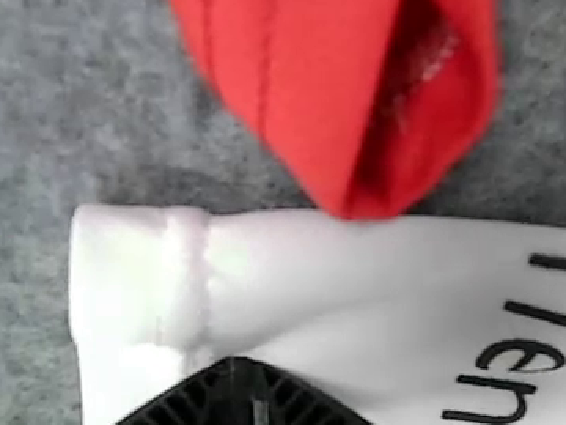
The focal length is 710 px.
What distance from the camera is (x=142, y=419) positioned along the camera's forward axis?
10.3cm

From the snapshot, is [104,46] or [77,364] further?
[77,364]

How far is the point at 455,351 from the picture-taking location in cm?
11.0

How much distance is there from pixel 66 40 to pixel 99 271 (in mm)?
33

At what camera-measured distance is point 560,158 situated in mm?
101

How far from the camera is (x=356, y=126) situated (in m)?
0.08

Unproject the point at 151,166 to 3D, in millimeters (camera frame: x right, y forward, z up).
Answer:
(-18, 101, 6)

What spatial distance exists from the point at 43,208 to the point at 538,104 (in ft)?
0.23

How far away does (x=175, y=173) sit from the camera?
101 millimetres

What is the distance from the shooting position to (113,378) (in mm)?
113

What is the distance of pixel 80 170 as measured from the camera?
10.1 cm

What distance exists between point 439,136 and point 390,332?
0.04 metres

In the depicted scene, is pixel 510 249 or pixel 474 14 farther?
pixel 510 249

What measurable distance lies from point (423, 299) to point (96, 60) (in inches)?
2.26

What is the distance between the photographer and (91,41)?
94 millimetres

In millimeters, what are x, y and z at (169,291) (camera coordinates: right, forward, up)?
(-17, 105, -12)

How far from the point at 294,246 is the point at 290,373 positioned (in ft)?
0.07

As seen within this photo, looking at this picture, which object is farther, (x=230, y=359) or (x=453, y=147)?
(x=230, y=359)

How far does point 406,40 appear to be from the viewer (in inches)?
3.42

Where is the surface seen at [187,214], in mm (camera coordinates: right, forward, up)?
(-14, 103, 0)

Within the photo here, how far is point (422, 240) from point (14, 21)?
0.204 ft
